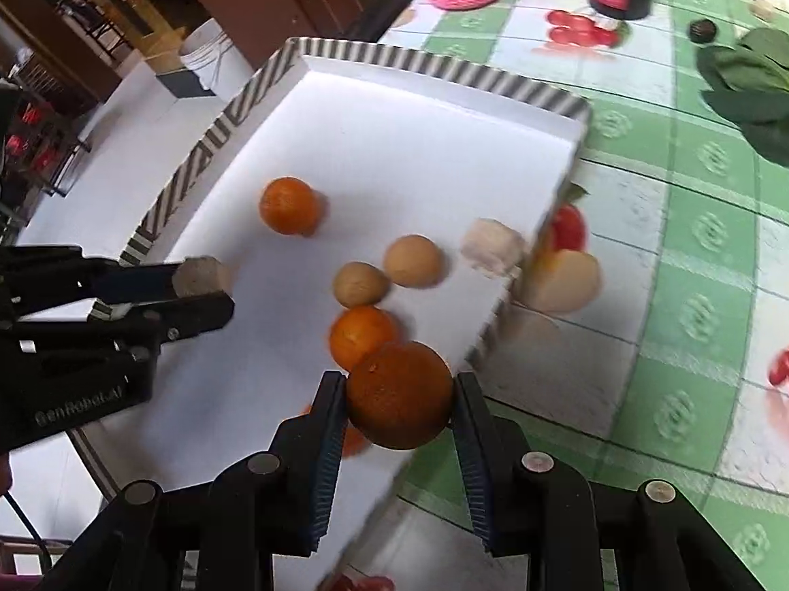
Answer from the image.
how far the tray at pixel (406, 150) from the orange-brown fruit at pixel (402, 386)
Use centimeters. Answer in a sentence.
The tray at pixel (406, 150) and the orange-brown fruit at pixel (402, 386) sit about 17.6 centimeters from each other.
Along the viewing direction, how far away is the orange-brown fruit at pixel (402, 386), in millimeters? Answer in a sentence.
The orange-brown fruit at pixel (402, 386) appears at a camera distance of 103 millimeters.
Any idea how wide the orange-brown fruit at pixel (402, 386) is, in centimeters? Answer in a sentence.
The orange-brown fruit at pixel (402, 386) has a width of 2.8 centimeters.
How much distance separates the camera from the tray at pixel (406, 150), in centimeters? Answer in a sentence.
Along the camera's viewing axis, the tray at pixel (406, 150) is 24.5 centimeters out.
